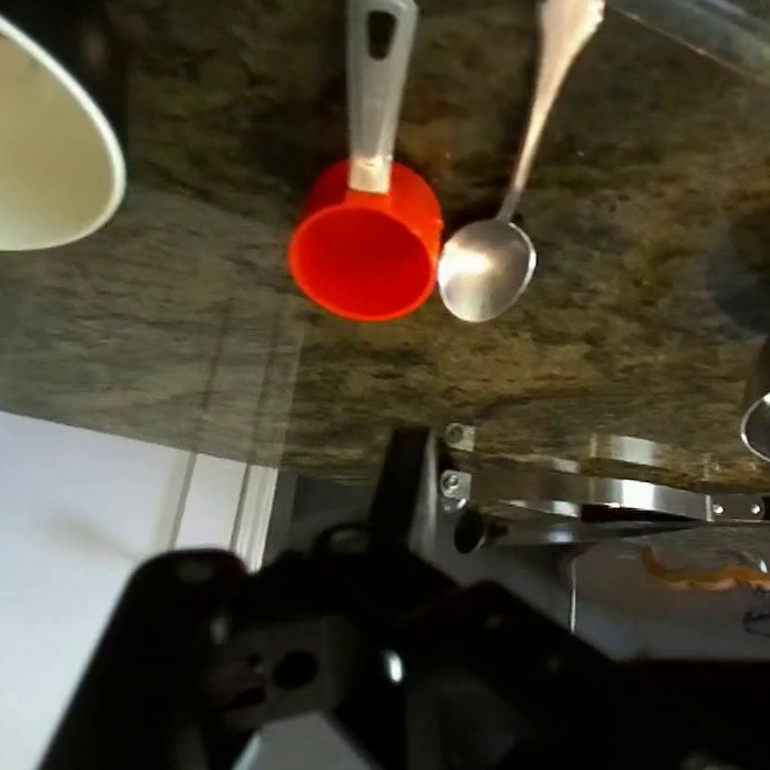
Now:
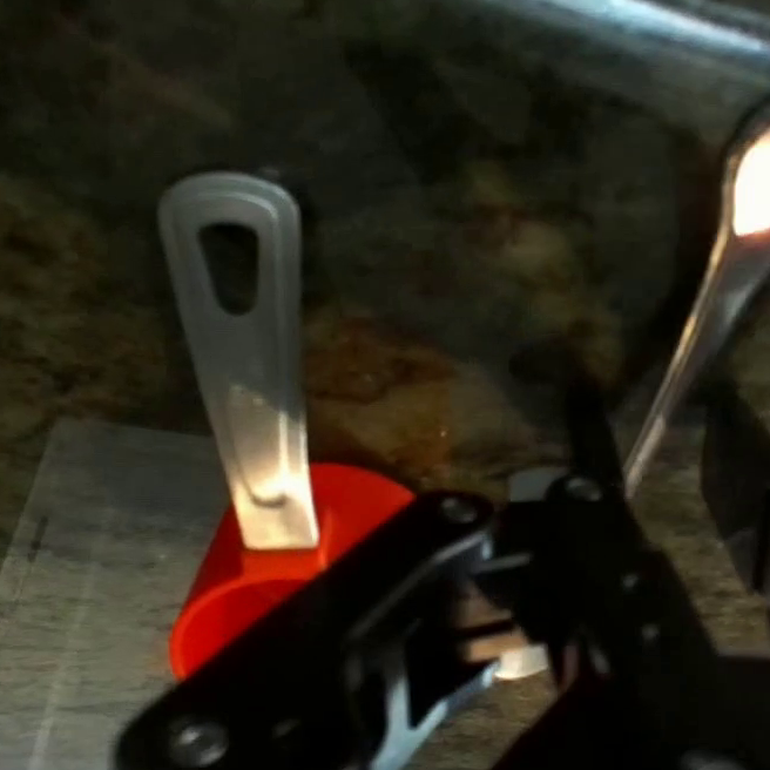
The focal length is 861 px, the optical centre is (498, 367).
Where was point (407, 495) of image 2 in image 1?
[427, 187]
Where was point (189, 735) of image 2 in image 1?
on the gripper
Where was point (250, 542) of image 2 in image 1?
[352, 184]
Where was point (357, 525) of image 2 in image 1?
[402, 191]
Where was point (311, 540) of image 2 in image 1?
[384, 189]
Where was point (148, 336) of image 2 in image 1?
[311, 63]
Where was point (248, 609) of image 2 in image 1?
[339, 226]
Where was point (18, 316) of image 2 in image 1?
[245, 39]
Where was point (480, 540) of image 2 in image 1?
on the gripper
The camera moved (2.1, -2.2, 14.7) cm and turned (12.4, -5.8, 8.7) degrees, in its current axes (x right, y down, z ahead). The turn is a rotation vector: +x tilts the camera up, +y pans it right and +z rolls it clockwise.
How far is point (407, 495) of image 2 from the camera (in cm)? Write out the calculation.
Same point in image 1: (427, 187)
Lens distortion: small
With the camera's turn undone = (427, 187) rotated by (-12.4, 5.8, -8.7) degrees = (503, 382)
Shift in y = 382 - 495 = -113 px
Pixels from centre = 382 - 367 = 15 px
Depth = (focal length · move down - pixels from centre · move ahead) / shift = (861 · (-2.2) - 15 · 14.7) / (-113) = (-1894.2 - 220.5) / (-113) = -2114.7 / (-113) = 18.7 cm
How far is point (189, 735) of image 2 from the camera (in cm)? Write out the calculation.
Same point in image 1: it moves with the camera, so can't triangulate
Estimated depth ≈ 8.1 cm
